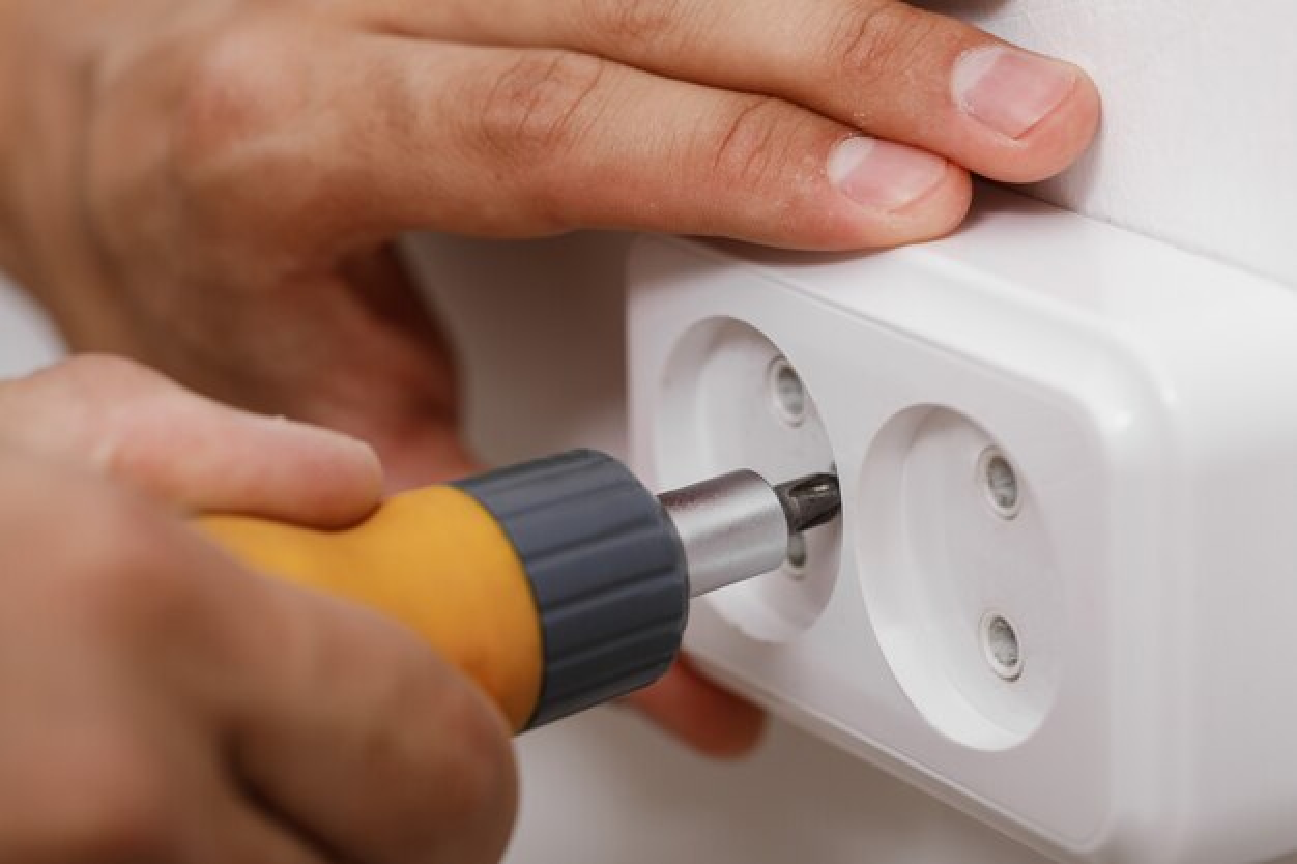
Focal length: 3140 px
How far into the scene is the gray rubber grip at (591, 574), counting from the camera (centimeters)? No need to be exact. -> Approximately 37 centimeters.
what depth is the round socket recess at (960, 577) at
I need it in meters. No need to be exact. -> Looks like 0.40 meters.
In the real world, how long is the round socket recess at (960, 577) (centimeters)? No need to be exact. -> Roughly 4 centimeters at its longest.
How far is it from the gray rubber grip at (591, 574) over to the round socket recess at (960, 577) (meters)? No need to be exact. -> 0.06 meters
